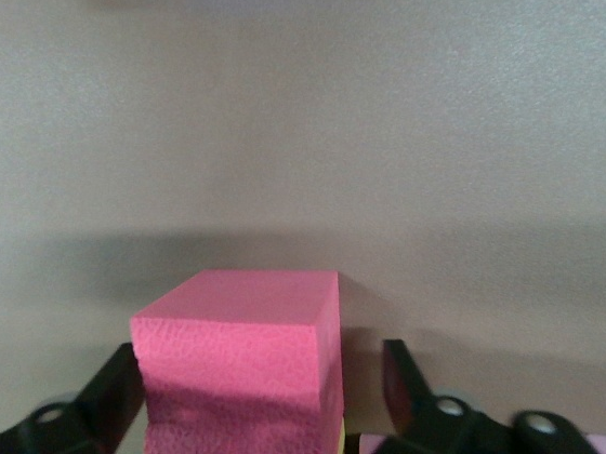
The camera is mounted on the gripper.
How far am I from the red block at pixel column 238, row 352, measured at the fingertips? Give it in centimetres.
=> 4.8
